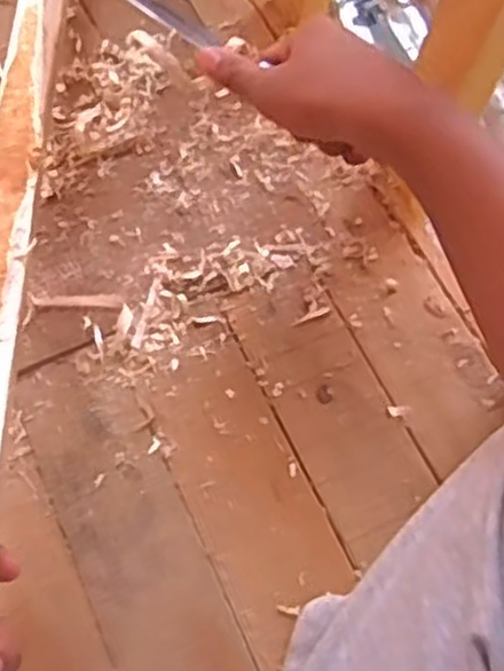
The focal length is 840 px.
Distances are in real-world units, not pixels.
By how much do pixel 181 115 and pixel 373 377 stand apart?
284mm

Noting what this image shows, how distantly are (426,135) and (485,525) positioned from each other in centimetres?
20.1

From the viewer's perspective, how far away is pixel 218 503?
2.019ft

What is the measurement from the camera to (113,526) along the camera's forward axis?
0.600m

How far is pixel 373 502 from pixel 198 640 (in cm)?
15.9

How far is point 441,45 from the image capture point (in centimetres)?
59.4

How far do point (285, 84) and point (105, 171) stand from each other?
0.876ft

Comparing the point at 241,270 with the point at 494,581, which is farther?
the point at 241,270

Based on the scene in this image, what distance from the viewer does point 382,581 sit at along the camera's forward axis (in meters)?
0.515

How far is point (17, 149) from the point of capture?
0.496m

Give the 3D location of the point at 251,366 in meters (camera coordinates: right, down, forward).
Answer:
(-0.003, 0.024, 0.660)

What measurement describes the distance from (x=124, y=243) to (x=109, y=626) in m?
0.298

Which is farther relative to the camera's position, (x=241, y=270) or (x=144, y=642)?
(x=241, y=270)

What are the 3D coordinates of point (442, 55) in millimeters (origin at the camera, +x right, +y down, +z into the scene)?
(127, -192, 594)

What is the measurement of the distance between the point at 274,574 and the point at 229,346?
173mm

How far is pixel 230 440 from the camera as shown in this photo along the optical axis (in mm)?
636

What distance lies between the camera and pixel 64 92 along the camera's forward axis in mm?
738

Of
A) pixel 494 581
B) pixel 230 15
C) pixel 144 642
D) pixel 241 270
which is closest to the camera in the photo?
pixel 494 581

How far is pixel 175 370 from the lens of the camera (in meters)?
0.648

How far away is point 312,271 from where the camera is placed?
69.2 centimetres

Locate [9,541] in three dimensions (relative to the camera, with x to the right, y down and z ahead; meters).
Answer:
(-0.175, 0.148, 0.592)

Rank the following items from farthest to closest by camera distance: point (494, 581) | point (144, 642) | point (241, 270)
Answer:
1. point (241, 270)
2. point (144, 642)
3. point (494, 581)
